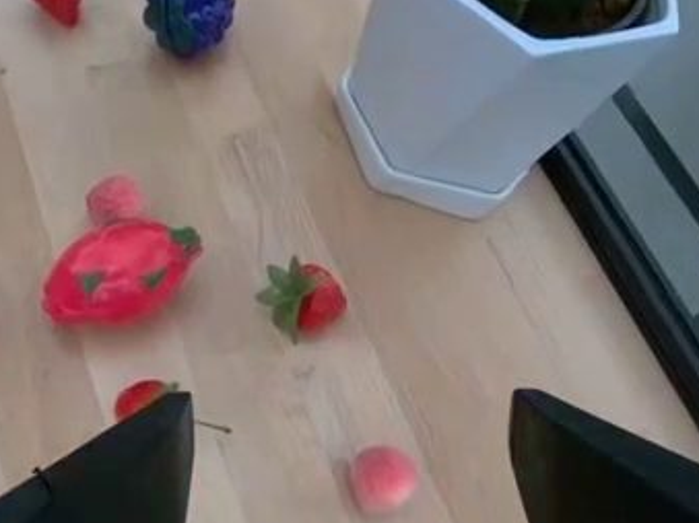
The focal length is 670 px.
[INFO] the spot at (493,5) range from camera: 32 cm
[INFO] the spot at (438,458) depth: 33 cm
[INFO] dist the spot at (477,213) to the spot at (471,7): 14 cm
[INFO] line length the spot at (438,458) to the spot at (198,23): 27 cm
[INFO] the spot at (365,126) range from camera: 39 cm
